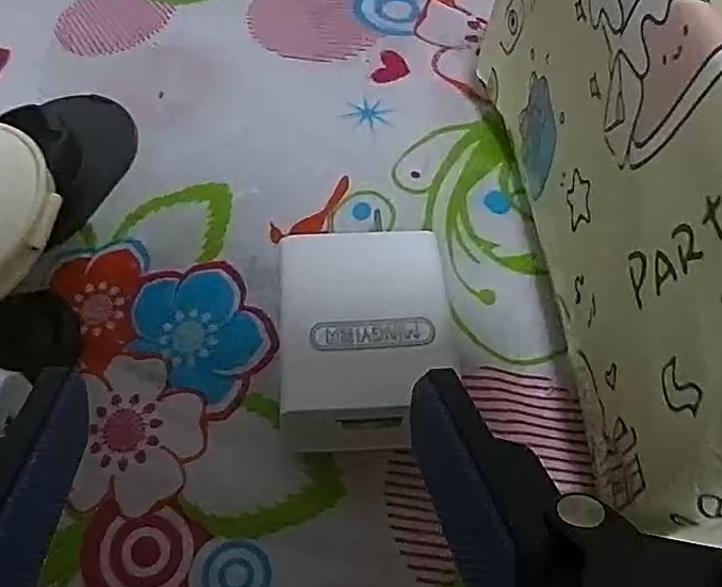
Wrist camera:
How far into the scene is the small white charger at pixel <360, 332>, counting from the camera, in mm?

142mm.

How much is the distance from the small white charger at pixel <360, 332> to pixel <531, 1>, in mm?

98mm.

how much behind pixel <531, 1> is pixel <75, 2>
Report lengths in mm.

97mm.

